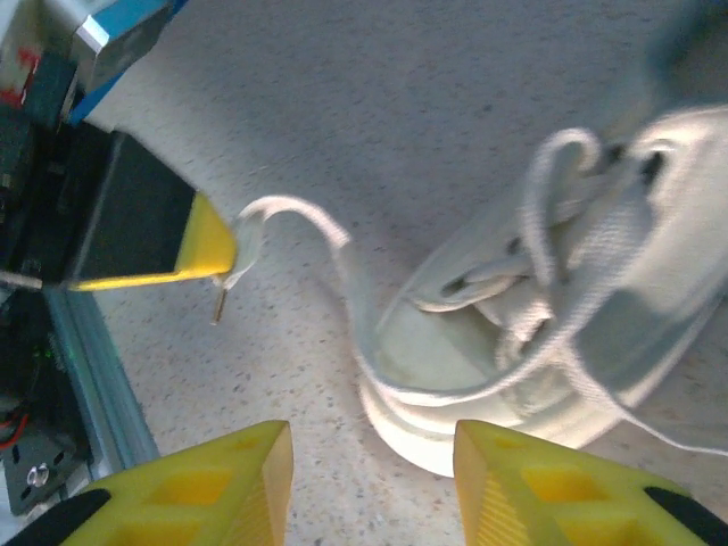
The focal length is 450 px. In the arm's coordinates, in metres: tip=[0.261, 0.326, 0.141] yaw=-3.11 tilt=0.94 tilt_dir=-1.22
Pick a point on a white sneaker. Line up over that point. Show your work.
White sneaker: pixel (560, 306)
Going straight down, the gripper lands at: (488, 458)
Offset right in the image ≈ 0.040 m
Offset up in the image ≈ 0.043 m
Image right, in the arm's axes = (cos(yaw), sin(yaw)) = (cos(-3.11), sin(-3.11)) = (-1.000, -0.032)
Image up, in the arm's axes = (-sin(yaw), cos(yaw)) = (0.032, -1.000)
Move = offset right × image right + offset up × image up = 0.040 × (-1.000, -0.032) + 0.043 × (0.032, -1.000) = (-0.039, -0.044) m
New position = tip + move = (0.261, 0.326) + (-0.039, -0.044) = (0.222, 0.282) m
Length of the move = √((-0.039)² + (-0.044)²) = 0.059 m
Lined up already (within 0.02 m)? 0.059 ≥ 0.02, so no
